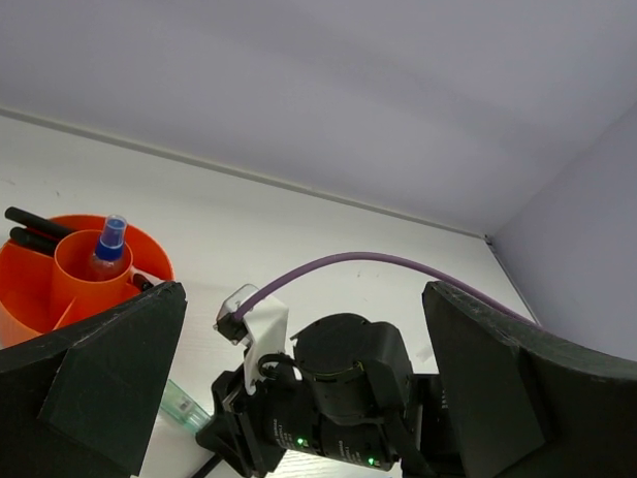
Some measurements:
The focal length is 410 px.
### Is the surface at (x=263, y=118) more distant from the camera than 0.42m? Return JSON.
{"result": true}

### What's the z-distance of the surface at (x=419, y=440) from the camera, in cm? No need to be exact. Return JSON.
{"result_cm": 27}

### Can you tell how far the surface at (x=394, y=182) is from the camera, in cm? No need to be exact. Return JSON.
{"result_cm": 88}

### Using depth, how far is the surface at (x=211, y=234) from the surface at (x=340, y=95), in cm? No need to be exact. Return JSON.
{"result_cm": 33}

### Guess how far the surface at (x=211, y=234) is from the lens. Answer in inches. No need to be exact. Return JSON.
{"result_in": 24}

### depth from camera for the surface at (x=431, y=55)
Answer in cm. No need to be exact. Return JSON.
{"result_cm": 69}

